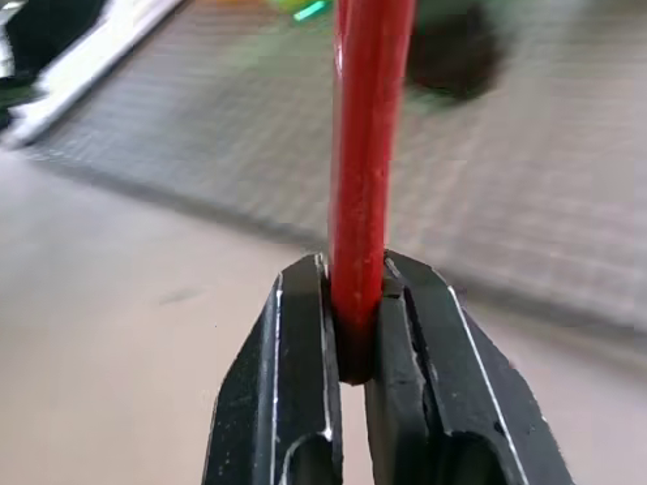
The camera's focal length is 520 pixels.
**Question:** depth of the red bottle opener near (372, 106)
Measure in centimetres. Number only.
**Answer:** 6.5

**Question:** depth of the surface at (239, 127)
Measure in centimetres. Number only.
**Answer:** 29.8

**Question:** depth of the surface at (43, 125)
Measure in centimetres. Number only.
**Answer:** 37.2

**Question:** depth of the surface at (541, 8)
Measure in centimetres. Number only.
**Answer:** 27.9

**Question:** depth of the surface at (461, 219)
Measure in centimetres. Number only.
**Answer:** 21.3

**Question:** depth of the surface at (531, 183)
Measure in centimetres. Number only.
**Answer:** 21.3

